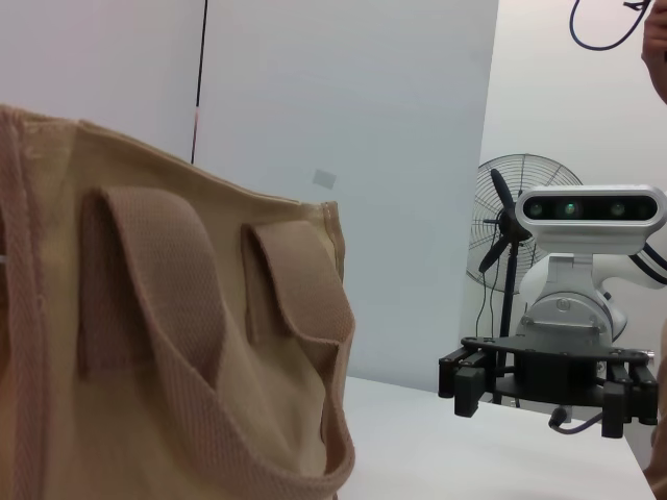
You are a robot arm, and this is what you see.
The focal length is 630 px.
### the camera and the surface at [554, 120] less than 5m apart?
Yes

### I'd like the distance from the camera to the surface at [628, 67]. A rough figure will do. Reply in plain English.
About 2.3m from the camera.

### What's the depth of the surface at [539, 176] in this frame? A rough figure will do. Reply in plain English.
It's 2.4m away.

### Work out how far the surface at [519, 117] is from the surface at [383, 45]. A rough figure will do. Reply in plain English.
approx 1.7m

